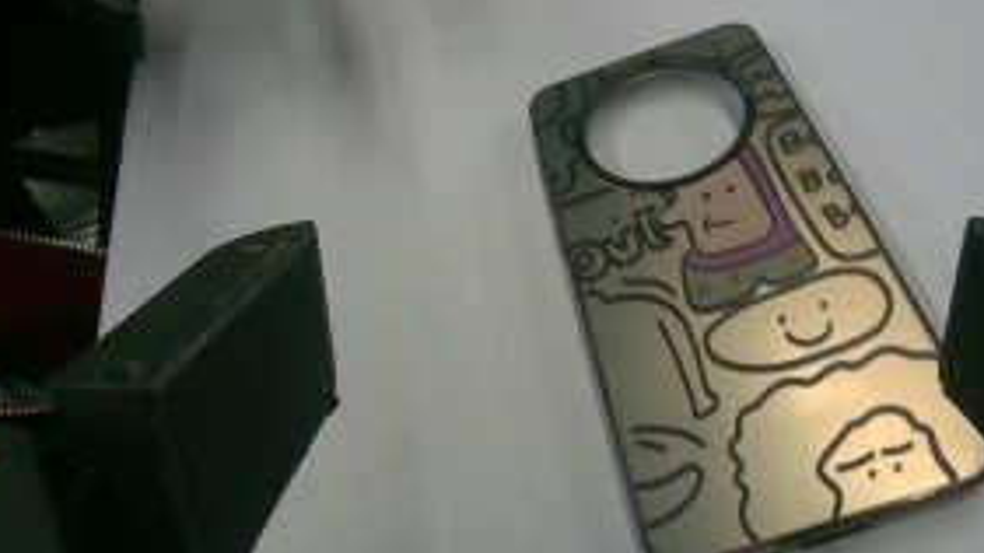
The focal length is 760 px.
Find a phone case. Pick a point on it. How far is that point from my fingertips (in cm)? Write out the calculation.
Where the fingertips would meet: at (643, 334), depth: about 11.2 cm
Phone case: at (789, 428), depth: about 17.2 cm
Forward = object depth - fingertip depth = 17.2 - 11.2 = 6.0 cm
Right of the fingertips: about 3.8 cm
Down from the fingertips: about 2.6 cm
Distance = sqrt(forward^2 + right^2 + down^2) = sqrt(6.0^2 + 3.8^2 + 2.6^2) = 7.6 cm
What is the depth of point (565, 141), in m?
0.238
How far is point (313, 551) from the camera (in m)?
0.192
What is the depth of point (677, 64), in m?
0.247
